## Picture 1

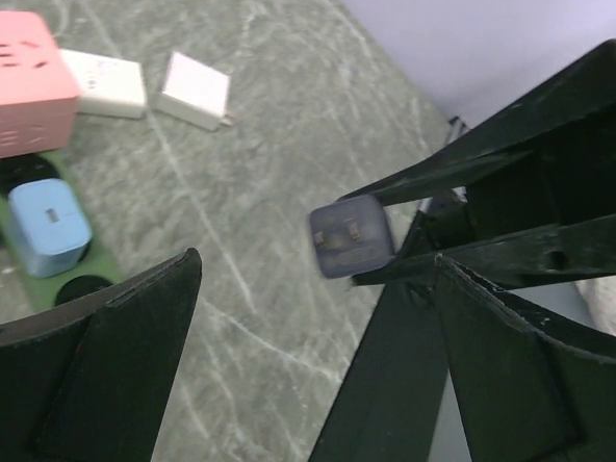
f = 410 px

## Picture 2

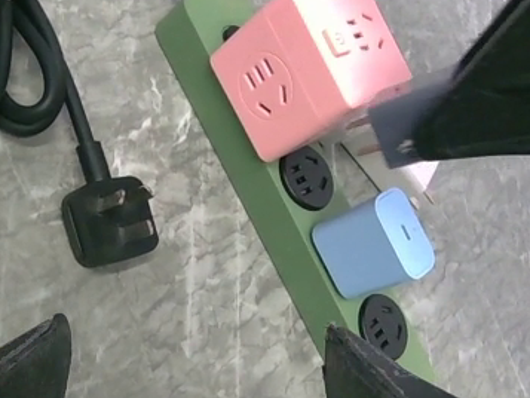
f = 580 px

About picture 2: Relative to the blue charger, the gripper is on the left.
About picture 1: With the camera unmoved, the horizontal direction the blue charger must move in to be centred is right.
